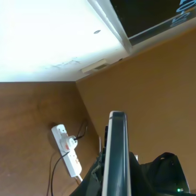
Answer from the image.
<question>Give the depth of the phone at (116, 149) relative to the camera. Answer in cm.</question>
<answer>It's about 7.7 centimeters away.</answer>
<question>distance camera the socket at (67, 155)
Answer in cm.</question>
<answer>Depth: 68.2 centimeters.</answer>
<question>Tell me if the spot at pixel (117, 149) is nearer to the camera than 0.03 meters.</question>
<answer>No</answer>
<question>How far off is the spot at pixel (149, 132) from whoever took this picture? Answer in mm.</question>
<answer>980 millimeters.</answer>
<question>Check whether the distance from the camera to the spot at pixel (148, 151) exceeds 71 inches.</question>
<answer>No</answer>
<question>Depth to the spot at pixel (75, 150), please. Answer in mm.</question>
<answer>Close to 785 millimeters.</answer>
